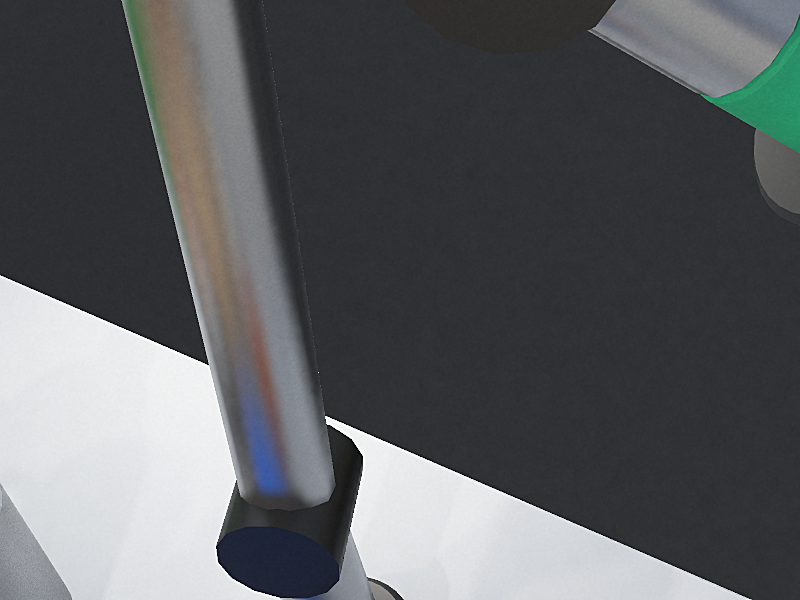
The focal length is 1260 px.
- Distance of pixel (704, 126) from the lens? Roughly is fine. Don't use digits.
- two hundred seven centimetres
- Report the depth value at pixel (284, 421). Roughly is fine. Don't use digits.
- forty-eight centimetres
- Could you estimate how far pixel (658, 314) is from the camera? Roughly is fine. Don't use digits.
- one hundred seventy-eight centimetres
